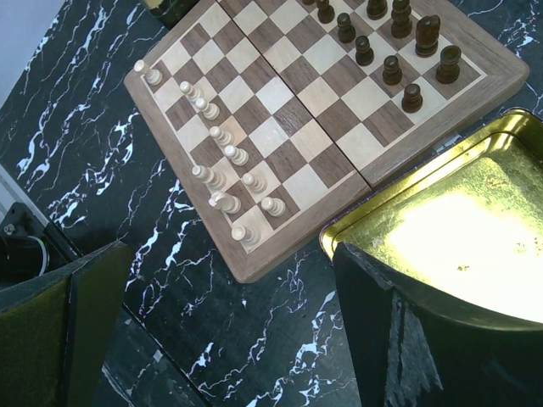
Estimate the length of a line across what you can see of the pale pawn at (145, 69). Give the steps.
Real size ~ 3.2 cm
Endpoints: (136, 61), (159, 82)
Apparent size = sqrt((159 - 136)**2 + (82 - 61)**2) = 31 px
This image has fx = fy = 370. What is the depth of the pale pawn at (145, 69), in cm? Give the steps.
Distance from the camera = focal length * real size / apparent size = 370 * 3.2 / 31 = 38.2 cm
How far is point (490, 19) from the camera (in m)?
0.310
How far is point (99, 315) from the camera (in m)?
0.118
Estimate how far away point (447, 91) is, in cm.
29.0
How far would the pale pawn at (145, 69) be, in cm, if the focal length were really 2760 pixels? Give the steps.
Distance from the camera = focal length * real size / apparent size = 2760 * 3.2 / 31 = 284.9 cm
